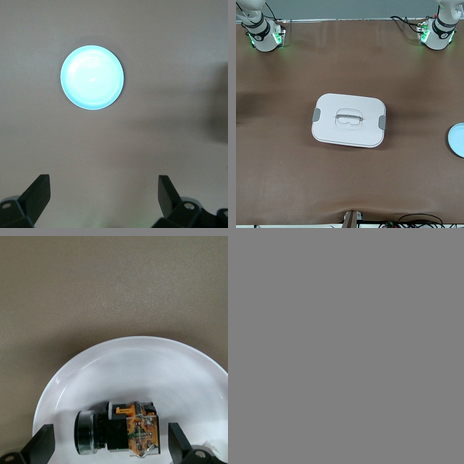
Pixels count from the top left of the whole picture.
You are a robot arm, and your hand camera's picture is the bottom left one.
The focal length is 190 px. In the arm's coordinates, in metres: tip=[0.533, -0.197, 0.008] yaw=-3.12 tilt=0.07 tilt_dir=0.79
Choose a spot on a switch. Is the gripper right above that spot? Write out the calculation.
Switch: pixel (115, 433)
Going straight down, the gripper lands at: (111, 426)
Error right in the image ≈ 0.005 m
Error up in the image ≈ 0.003 m
Image right, in the arm's axes = (cos(yaw), sin(yaw)) = (cos(-3.12), sin(-3.12)) = (-1.000, -0.022)
Image up, in the arm's axes = (-sin(yaw), cos(yaw)) = (0.022, -1.000)
Move = error right * image right + error up * image up = 0.005 * (-1.000, -0.022) + 0.003 * (0.022, -1.000) = (-0.005, -0.003) m
Goal = tip + move = (0.533, -0.197) + (-0.005, -0.003) = (0.528, -0.200) m
Length of the move = sqrt((-0.005)^2 + (-0.003)^2) = 0.006 m
Lined up (within 0.02 m)? 0.006 < 0.02, so yes
